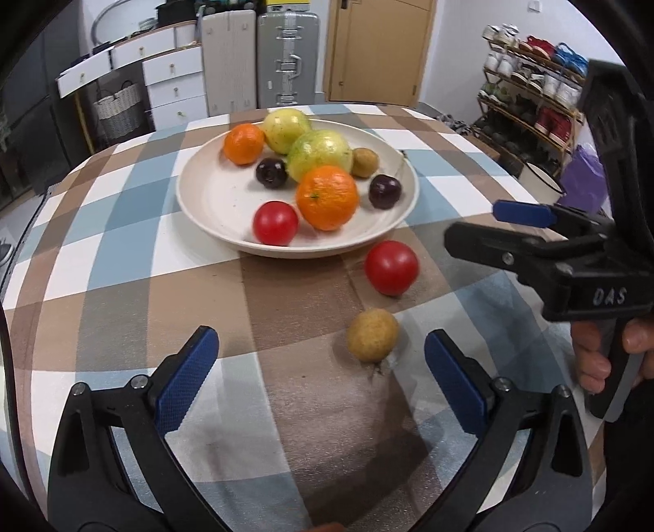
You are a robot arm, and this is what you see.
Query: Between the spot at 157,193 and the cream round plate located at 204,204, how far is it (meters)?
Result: 0.070 m
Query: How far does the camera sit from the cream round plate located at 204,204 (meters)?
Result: 0.181 m
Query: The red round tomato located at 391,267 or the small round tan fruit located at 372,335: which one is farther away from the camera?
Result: The red round tomato
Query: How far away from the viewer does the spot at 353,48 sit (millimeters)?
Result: 1444 mm
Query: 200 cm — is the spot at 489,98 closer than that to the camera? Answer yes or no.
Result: Yes
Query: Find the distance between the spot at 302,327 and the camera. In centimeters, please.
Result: 13.2 cm
